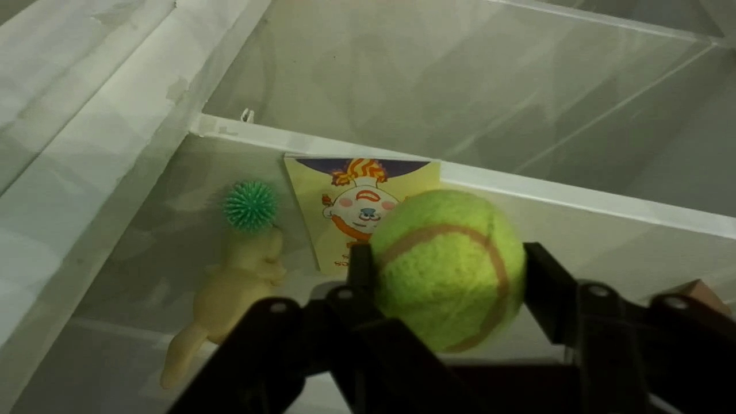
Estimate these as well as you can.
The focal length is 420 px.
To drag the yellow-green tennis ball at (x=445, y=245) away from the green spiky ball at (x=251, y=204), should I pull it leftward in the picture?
no

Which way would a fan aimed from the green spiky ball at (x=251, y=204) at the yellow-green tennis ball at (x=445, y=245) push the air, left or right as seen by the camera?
right

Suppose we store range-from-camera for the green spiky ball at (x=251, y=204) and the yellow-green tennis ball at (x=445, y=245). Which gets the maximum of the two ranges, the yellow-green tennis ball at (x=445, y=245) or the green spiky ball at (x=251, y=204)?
the green spiky ball

